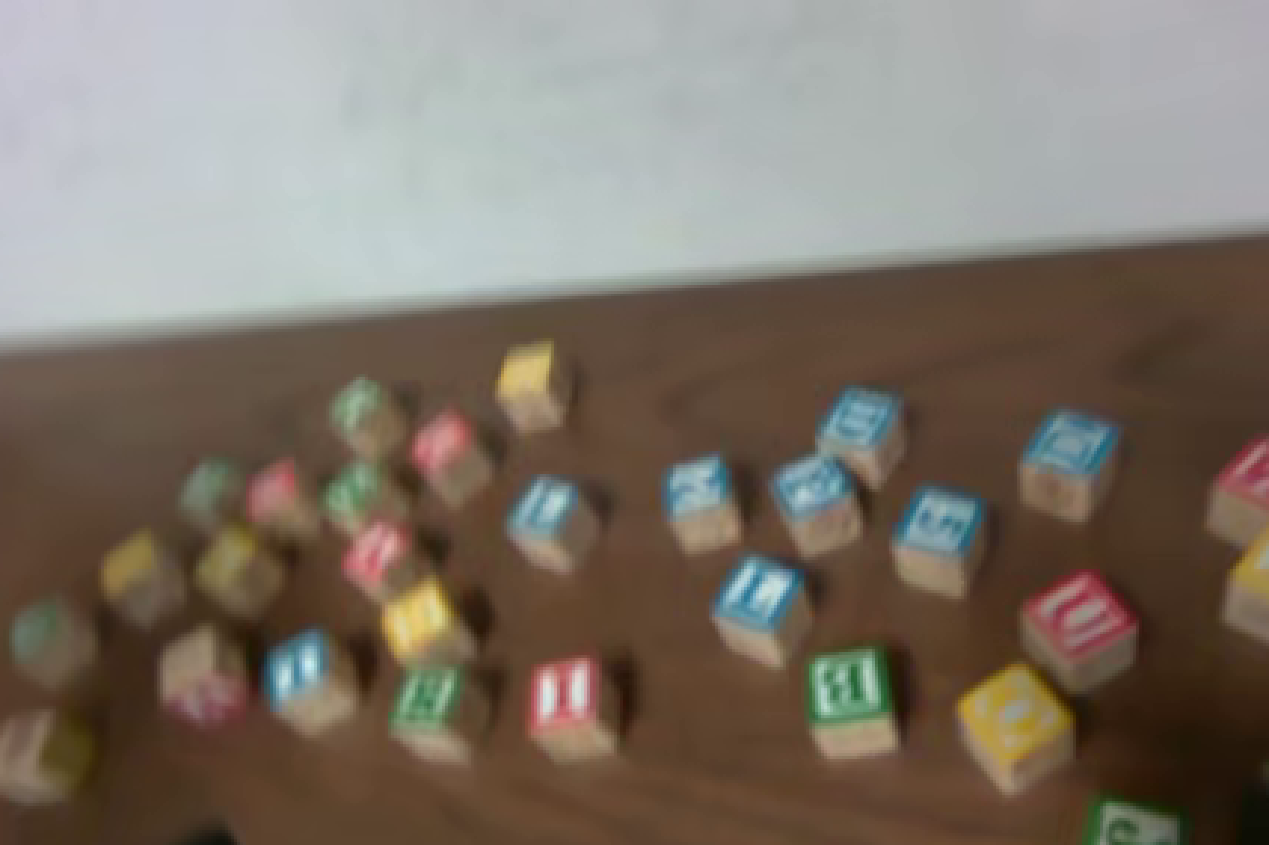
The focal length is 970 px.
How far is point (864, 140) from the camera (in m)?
0.507
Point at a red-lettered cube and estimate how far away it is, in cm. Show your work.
Location: (1080, 621)
Opposite edges: (1042, 592), (1116, 673)
Span in pixels = √((1116 - 1042)² + (673 - 592)²) = 110 px
Physical span ≈ 4.1 cm
Depth = focal length × physical span / span in pixels = 970 × 4.1 / 110 = 36.2 cm
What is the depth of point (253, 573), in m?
0.527
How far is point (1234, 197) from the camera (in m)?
0.488
